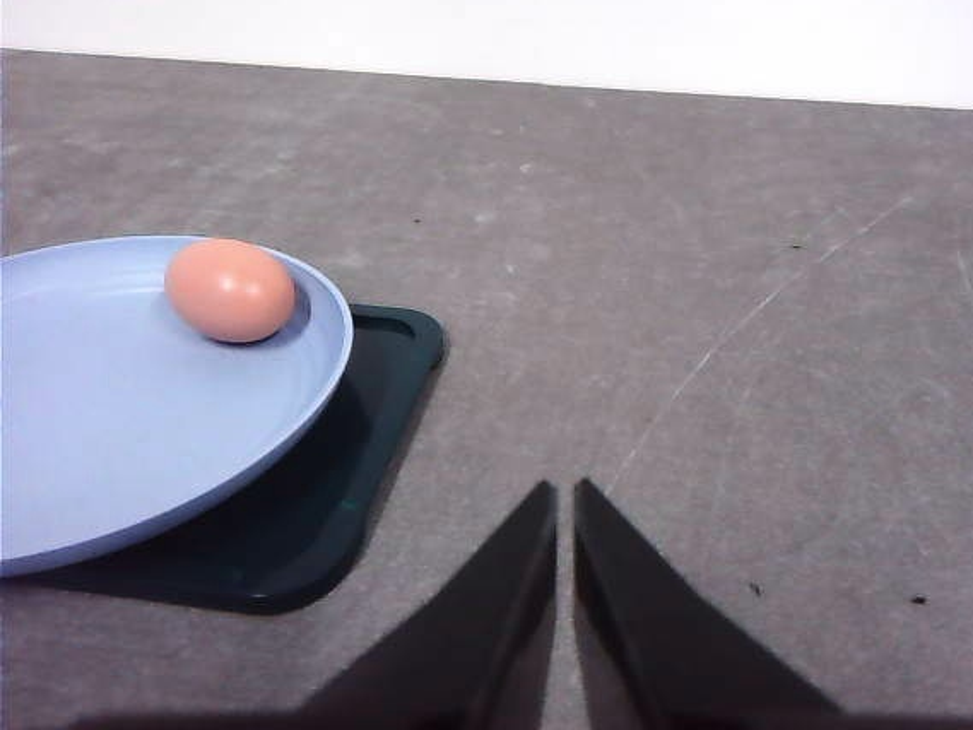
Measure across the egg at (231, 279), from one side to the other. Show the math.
True span ≈ 4.5 cm
Edge pixels: (224, 343), (237, 239)
Apparent span = √((237 - 224)² + (343 - 239)²) = 105 px
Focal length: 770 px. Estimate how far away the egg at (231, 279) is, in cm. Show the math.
Distance from the camera = focal length · true span / apparent span = 770 · 4.5 / 105 = 33.0 cm
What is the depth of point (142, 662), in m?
0.223
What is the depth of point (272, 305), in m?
0.326
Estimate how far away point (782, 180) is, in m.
0.539
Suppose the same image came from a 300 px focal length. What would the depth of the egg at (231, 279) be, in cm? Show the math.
Distance from the camera = focal length · true span / apparent span = 300 · 4.5 / 105 = 12.9 cm
